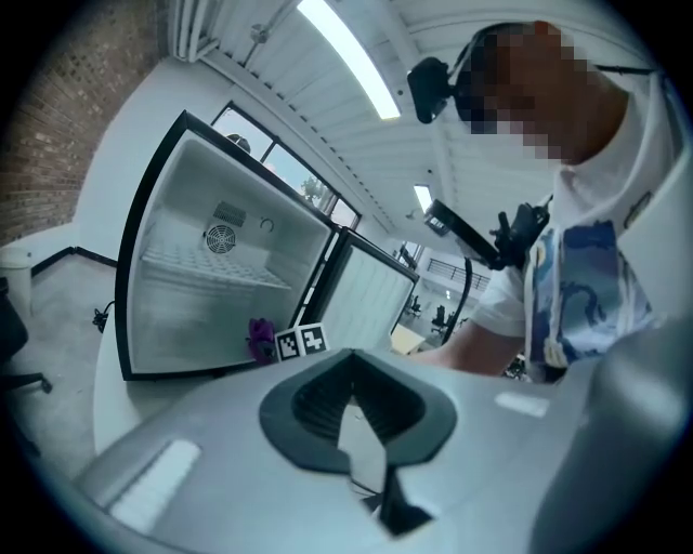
[request] which is nearer, the spot at (486,175) or the spot at (262,150)
[reply] the spot at (486,175)
[request] Is the spot at (286,143) located more distant from the camera compared to the spot at (431,147)?
[reply] yes
[request] Please tell me the depth of the spot at (315,348) as seen from the camera.
[reply] roughly 0.30 m
[request] How much farther from the viewer is the spot at (395,173) than the spot at (217,185)?
[reply] roughly 2.07 m
[request] From the spot at (217,185), how far is the spot at (286,143)?
[reply] roughly 2.64 m
